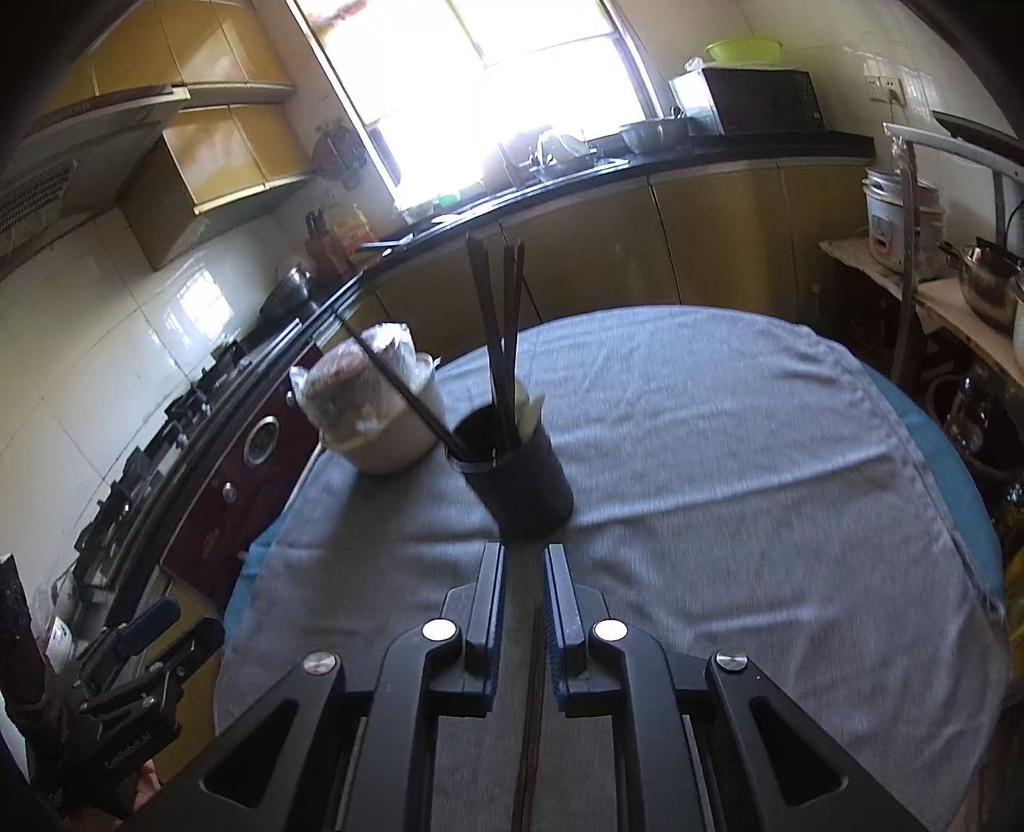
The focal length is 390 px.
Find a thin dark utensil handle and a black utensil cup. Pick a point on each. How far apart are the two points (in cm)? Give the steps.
Thin dark utensil handle: at (453, 443), depth ≈ 31.1 cm
Black utensil cup: at (524, 489), depth ≈ 29.9 cm
Offset in the image plane ≈ 6.7 cm
Depth offset = 31.1 - 29.9 = 1.2 cm
Distance = √(offset in the image plane² + depth offset²) = √(6.7² + 1.2²) = 6.8 cm
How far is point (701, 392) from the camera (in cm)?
38.8
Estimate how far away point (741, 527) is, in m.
0.268
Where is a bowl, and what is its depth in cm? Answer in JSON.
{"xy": [403, 440], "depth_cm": 45.8}
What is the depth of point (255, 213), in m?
1.125
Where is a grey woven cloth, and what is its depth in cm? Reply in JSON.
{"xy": [759, 507], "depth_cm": 27.2}
